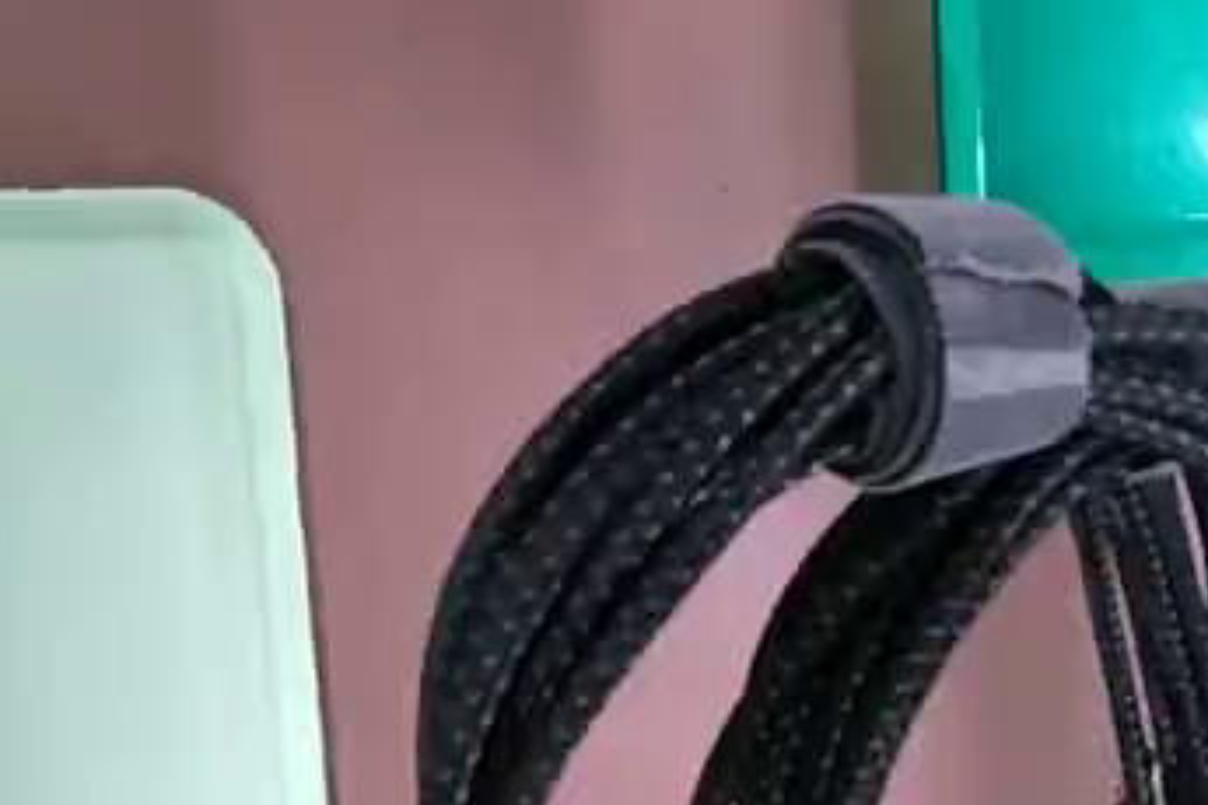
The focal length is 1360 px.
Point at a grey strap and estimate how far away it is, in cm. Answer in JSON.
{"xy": [975, 323], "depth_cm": 13.0}
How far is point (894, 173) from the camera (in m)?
0.487
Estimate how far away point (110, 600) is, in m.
0.396
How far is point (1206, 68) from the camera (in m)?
0.536
